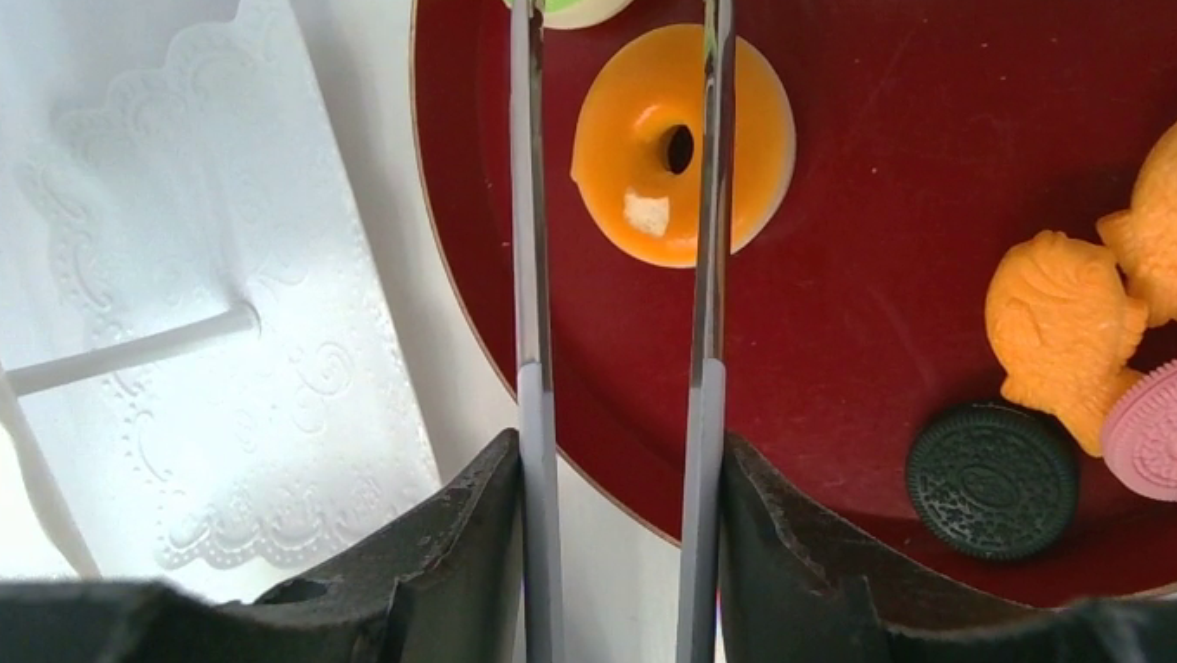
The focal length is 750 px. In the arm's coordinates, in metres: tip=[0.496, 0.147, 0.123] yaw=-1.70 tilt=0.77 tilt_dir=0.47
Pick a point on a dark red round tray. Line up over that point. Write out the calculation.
Dark red round tray: at (994, 64)
Spot straight below the gripper: (787, 327)
Gap right in the image ≈ 0.052 m
Gap up in the image ≈ 0.077 m
Image right, in the arm's axes = (cos(yaw), sin(yaw)) = (cos(-1.70), sin(-1.70)) = (-0.129, -0.992)
Image up, in the arm's axes = (-sin(yaw), cos(yaw)) = (0.992, -0.129)
Move = gap right · image right + gap up · image up = 0.052 · (-0.129, -0.992) + 0.077 · (0.992, -0.129) = (0.070, -0.062) m
Target = tip + move = (0.496, 0.147) + (0.070, -0.062) = (0.566, 0.085) m
Length of the move = √(0.070² + (-0.062)²) = 0.094 m
Lined up to begin with (within 0.02 m)? 0.094 ≥ 0.02, so no
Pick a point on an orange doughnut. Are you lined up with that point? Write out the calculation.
Orange doughnut: at (637, 137)
Spot straight below the gripper: (787, 327)
Gap right in the image ≈ -0.038 m
Gap up in the image ≈ 0.059 m
Image right, in the arm's axes = (cos(yaw), sin(yaw)) = (cos(-1.70), sin(-1.70)) = (-0.129, -0.992)
Image up, in the arm's axes = (-sin(yaw), cos(yaw)) = (0.992, -0.129)
Move = gap right · image right + gap up · image up = -0.038 · (-0.129, -0.992) + 0.059 · (0.992, -0.129) = (0.063, 0.030) m
Target = tip + move = (0.496, 0.147) + (0.063, 0.030) = (0.559, 0.177) m
Length of the move = √(0.063² + 0.030²) = 0.070 m
Lined up (within 0.02 m)? 0.070 ≥ 0.02, so no
